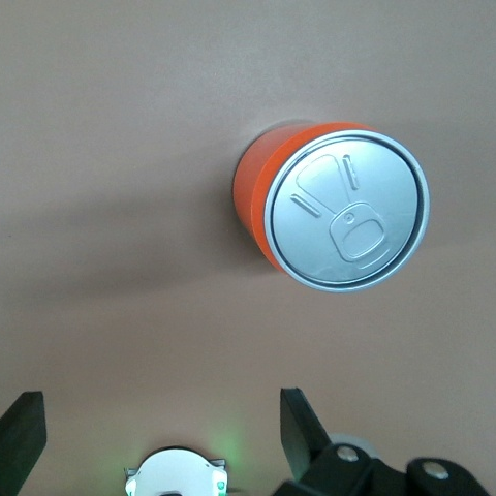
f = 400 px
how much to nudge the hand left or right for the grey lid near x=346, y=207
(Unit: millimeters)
168 mm right
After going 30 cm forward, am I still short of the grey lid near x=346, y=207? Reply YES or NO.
NO
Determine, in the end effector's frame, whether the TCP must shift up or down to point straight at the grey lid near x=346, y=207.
up
